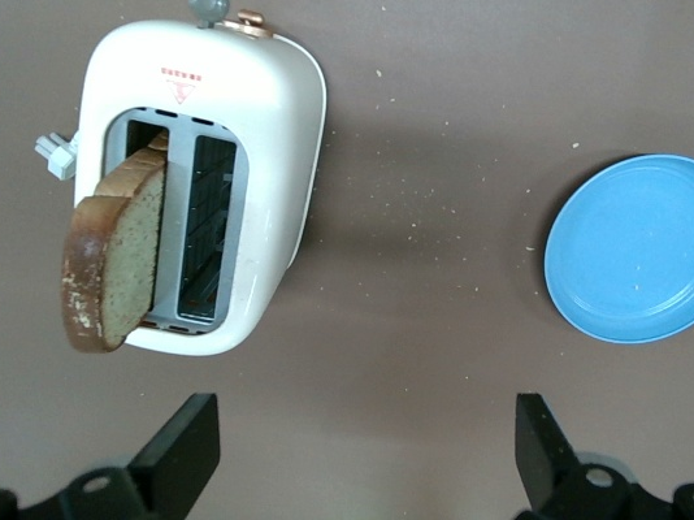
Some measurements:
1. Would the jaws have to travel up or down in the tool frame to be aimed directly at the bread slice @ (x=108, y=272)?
up
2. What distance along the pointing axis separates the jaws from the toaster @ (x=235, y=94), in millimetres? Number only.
144
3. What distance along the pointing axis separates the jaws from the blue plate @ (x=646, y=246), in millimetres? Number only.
344
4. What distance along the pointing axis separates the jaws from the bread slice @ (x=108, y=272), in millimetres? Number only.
102
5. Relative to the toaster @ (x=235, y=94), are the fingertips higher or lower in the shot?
lower
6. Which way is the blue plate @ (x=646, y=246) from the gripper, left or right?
right
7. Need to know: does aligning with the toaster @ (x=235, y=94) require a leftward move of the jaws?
yes
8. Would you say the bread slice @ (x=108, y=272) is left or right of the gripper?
left
